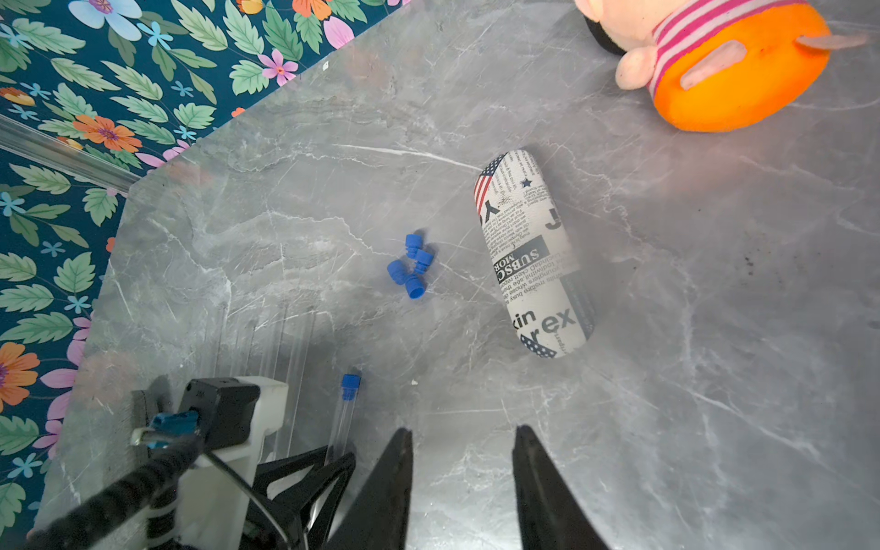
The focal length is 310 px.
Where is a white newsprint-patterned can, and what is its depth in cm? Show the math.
Position in the image: (531, 258)
Edges: (498, 156), (566, 353)
Size in pixels = sqrt((566 - 498)^2 + (353 - 156)^2) = 208 px
Physical size ≈ 15.4 cm
Distance = focal length * physical size / size in pixels = 310 * 15.4 / 208 = 23.0 cm
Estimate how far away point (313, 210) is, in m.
0.389
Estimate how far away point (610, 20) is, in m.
0.229
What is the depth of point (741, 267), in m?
0.197
